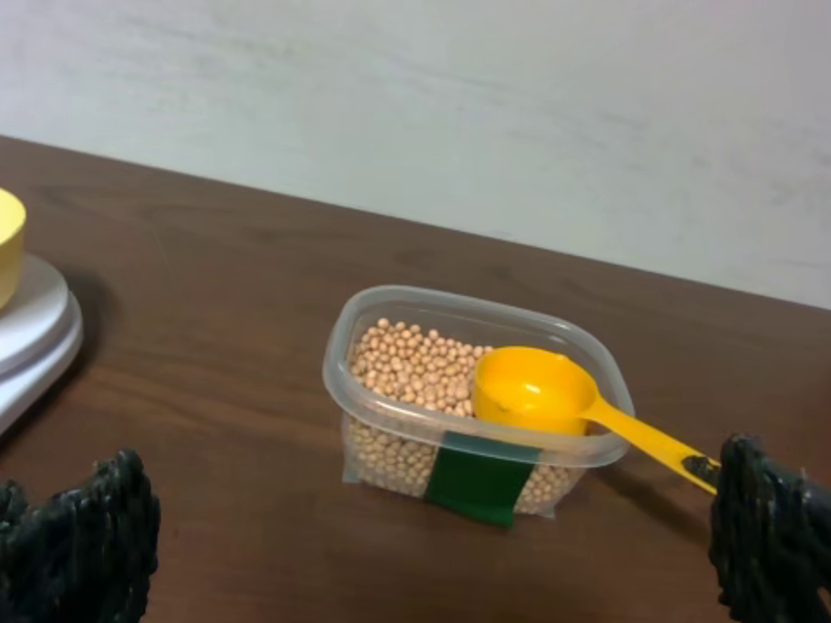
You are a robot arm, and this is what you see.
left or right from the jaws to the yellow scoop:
right
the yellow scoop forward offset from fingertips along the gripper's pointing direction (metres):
0.182
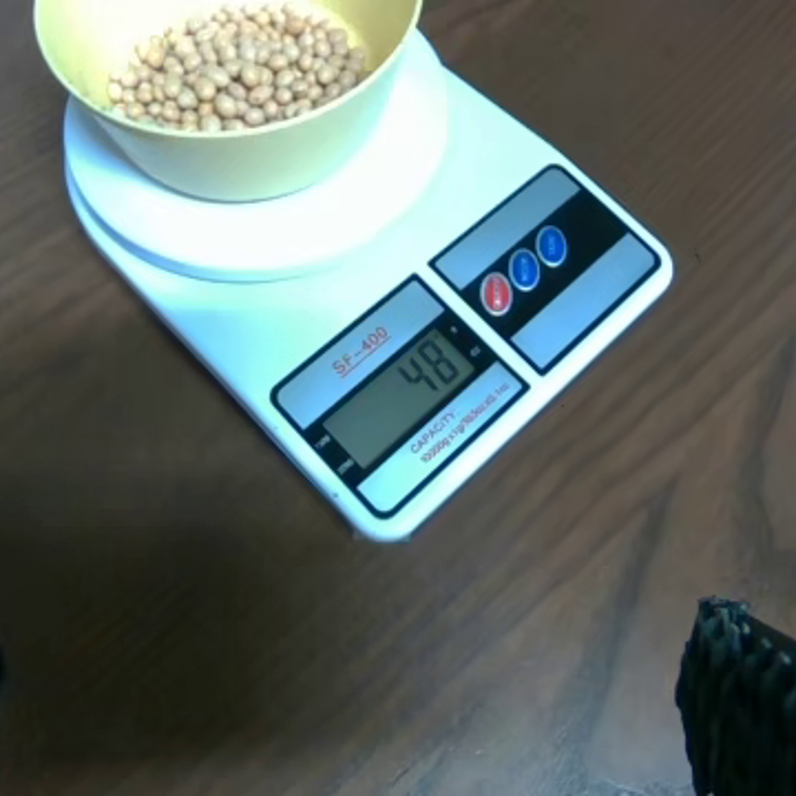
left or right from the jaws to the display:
right
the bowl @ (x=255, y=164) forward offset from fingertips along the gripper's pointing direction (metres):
0.151
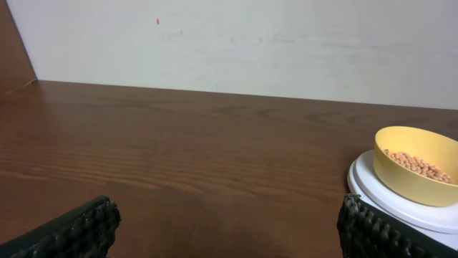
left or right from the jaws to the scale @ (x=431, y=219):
right
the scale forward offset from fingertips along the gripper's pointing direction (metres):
0.114
